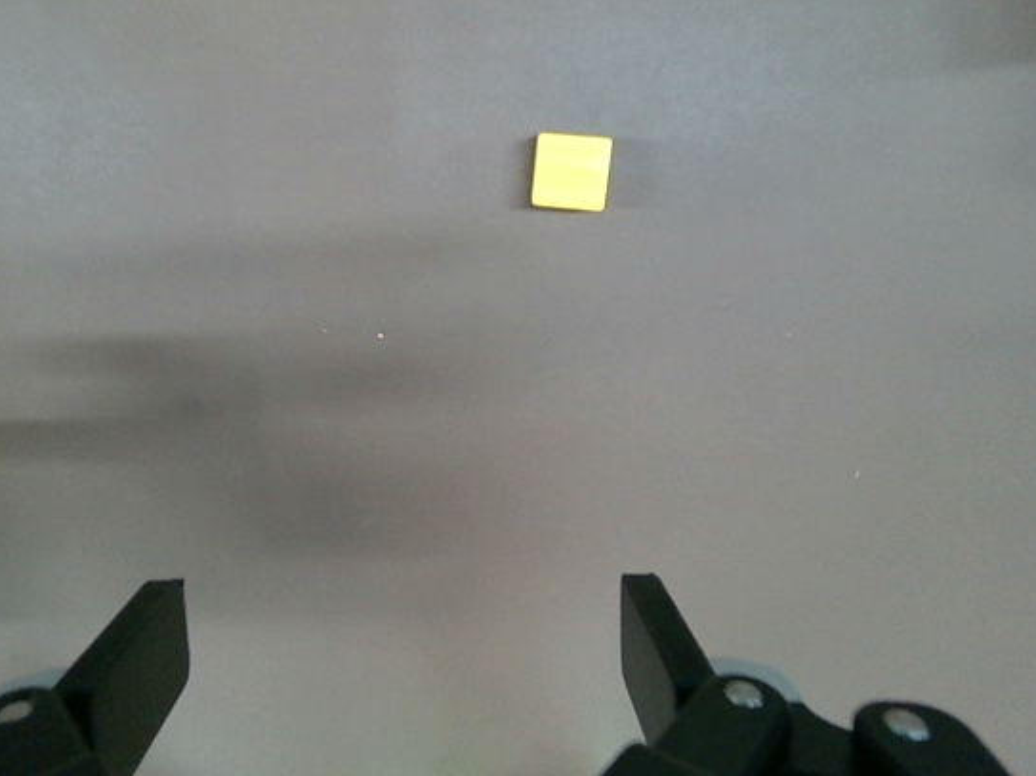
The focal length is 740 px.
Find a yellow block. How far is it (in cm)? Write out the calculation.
Location: (569, 161)
Opposite edges: (535, 169), (608, 174)
Size in pixels = √((608 − 535)² + (174 − 169)²) = 73 px
Physical size ≈ 4.9 cm
Distance from the camera = focal length × physical size / size in pixels = 740 × 4.9 / 73 = 49.7 cm
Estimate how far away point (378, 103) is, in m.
0.548
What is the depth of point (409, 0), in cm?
53.0
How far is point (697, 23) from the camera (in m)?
0.515
